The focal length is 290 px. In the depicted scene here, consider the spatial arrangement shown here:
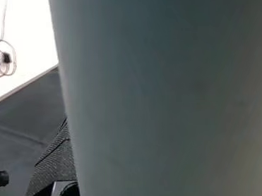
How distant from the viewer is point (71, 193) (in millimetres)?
65

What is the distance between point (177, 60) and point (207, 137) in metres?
0.014

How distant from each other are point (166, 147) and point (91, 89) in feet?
0.052

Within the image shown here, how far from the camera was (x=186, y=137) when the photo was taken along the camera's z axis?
4.6 cm

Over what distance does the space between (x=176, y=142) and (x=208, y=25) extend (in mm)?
19

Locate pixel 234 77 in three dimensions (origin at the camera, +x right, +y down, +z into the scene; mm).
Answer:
(15, -3, 41)

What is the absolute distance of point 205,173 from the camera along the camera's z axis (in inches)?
1.93

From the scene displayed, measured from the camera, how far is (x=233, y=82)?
0.135 feet

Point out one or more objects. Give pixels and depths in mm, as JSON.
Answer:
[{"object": "leg", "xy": [196, 77], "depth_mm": 41}]

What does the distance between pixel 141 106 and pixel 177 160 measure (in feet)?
0.037

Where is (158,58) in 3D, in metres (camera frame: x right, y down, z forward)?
(0.004, -0.006, 0.041)

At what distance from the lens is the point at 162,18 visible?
0.038 m

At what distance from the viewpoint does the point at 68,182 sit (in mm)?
66

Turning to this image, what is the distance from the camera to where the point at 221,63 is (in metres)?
0.040

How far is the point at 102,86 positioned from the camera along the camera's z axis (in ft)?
0.152
